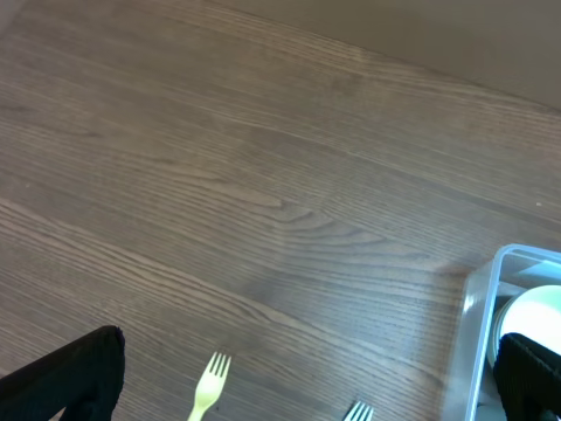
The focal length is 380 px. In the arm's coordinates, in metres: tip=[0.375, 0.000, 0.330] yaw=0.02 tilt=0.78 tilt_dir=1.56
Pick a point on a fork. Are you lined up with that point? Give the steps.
Fork: pixel (212, 380)
Spot straight below the gripper: (301, 341)
Offset right in the image ≈ -0.093 m
Offset up in the image ≈ -0.040 m
Image right, in the arm's axes = (cos(yaw), sin(yaw)) = (cos(0.02), sin(0.02)) = (1.000, 0.020)
Image up, in the arm's axes = (-sin(yaw), cos(yaw)) = (-0.020, 1.000)
Move = offset right × image right + offset up × image up = -0.093 × (1.000, 0.020) + (-0.040) × (-0.020, 1.000) = (-0.092, -0.042) m
New position = tip + move = (0.375, 0.000) + (-0.092, -0.042) = (0.283, -0.042) m
Length of the move = √((-0.092)² + (-0.042)²) = 0.101 m
Lined up (within 0.02 m)? 0.101 ≥ 0.02, so no
